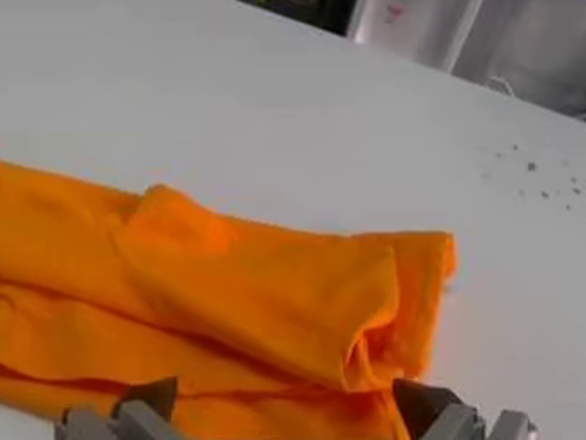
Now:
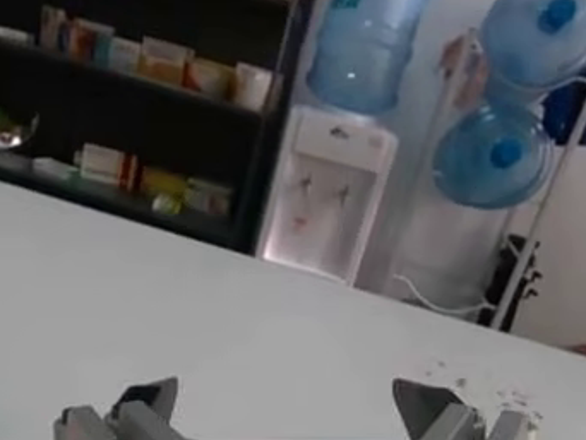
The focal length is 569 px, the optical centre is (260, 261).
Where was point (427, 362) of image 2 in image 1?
[504, 146]
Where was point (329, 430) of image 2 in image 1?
[387, 195]
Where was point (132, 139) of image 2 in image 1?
out of view
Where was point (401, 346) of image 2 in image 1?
[477, 129]
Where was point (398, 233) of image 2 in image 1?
[505, 30]
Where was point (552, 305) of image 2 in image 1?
out of view
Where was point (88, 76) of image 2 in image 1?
out of view
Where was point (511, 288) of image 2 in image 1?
out of view
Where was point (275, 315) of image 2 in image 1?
[348, 90]
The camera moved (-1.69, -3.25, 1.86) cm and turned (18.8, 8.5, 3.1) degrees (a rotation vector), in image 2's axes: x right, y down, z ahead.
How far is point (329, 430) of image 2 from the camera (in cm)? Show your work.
Same point in image 1: (387, 195)
Lens distortion: small
Without the rotation = (387, 195) rotated by (-18.8, -8.5, -3.1) degrees = (302, 379)
Shift in y = 379 − 430 = -51 px
Pixels from centre = 379 − 261 = 118 px
Depth = (focal length × move down − pixels from centre × move ahead) ÷ shift = (569 × (-3.25) − 118 × 1.86) ÷ (-51) = (-1849.25 − 219.48) ÷ (-51) = -2068.73 ÷ (-51) = 40.6 cm
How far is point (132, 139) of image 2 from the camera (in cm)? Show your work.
Same point in image 1: out of view, so can't triangulate
Depth by eye ≈ 190.9 cm
